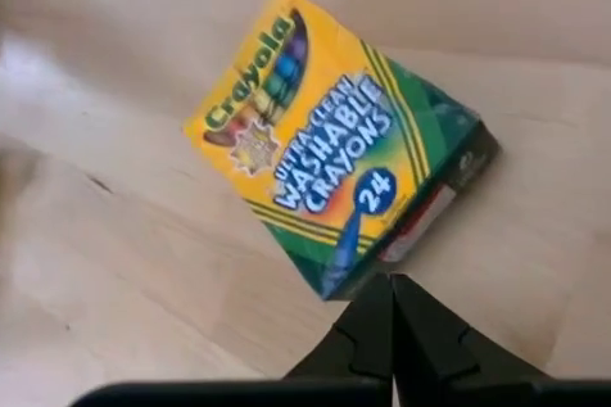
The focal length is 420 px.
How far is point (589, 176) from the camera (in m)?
0.122
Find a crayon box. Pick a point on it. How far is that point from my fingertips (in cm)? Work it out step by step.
Where the fingertips would meet: at (393, 293), depth ≈ 10.9 cm
Crayon box: at (348, 149), depth ≈ 13.4 cm
Ahead = object depth − fingertip depth = 13.4 − 10.9 = 2.5 cm
Right of the fingertips ≈ -1.2 cm
Down from the fingertips ≈ -4.2 cm
Distance = √(ahead² + right² + down²) = √(2.5² + (-1.2)² + (-4.2)²) = 5.0 cm
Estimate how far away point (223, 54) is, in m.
0.207
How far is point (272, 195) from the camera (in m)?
0.144
